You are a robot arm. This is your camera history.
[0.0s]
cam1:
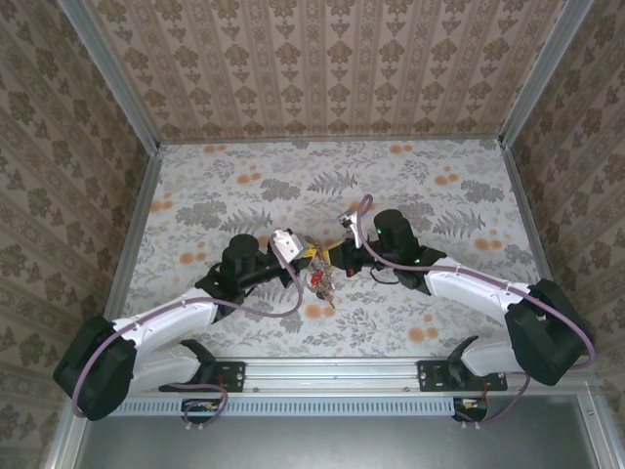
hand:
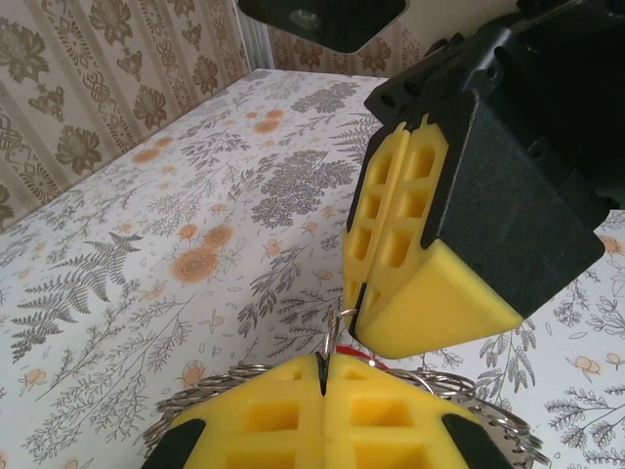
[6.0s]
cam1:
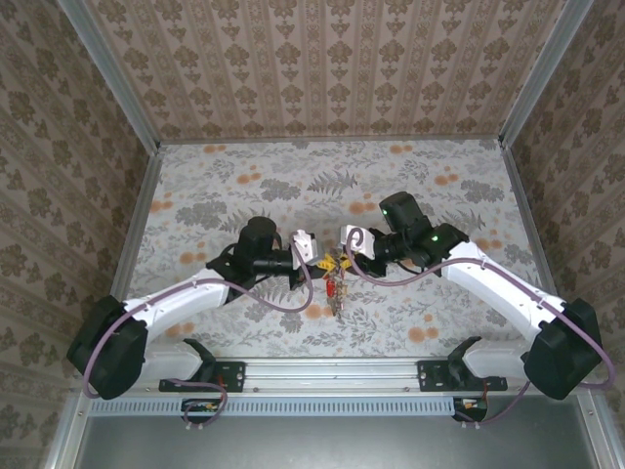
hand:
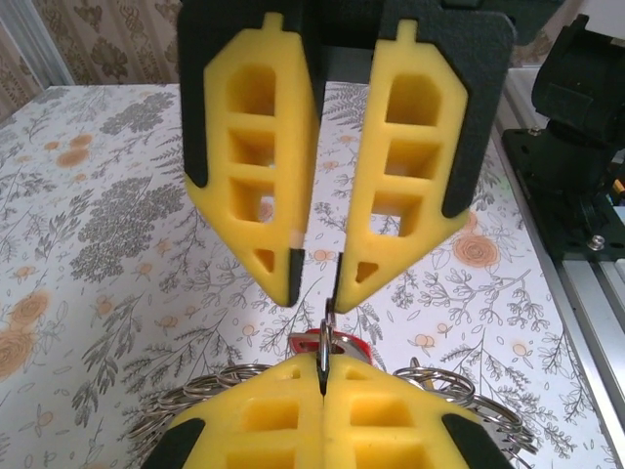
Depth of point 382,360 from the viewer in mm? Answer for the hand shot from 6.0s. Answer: I'd estimate 275mm.
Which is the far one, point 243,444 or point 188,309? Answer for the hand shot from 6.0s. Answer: Point 188,309.
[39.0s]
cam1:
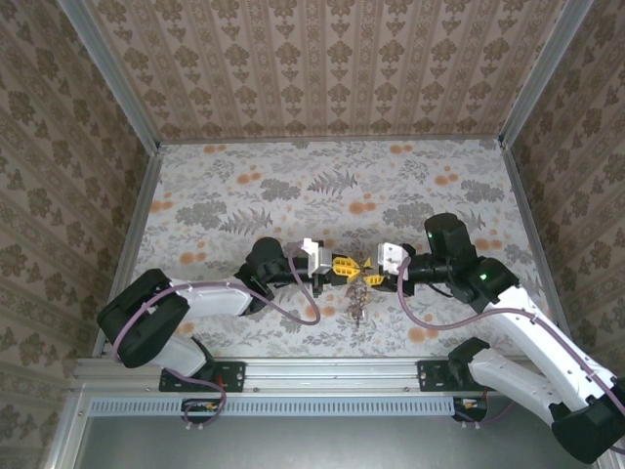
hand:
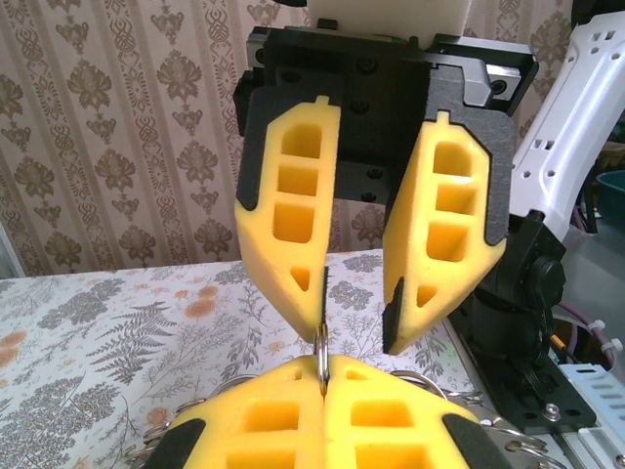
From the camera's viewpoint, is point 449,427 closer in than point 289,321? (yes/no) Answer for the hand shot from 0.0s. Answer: Yes
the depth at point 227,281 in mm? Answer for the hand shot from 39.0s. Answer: Close to 577mm.
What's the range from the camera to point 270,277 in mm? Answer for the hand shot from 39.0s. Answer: About 98mm.
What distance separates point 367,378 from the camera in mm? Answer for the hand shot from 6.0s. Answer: Around 78mm.
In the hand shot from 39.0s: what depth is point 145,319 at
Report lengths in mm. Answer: I'd say 503mm.
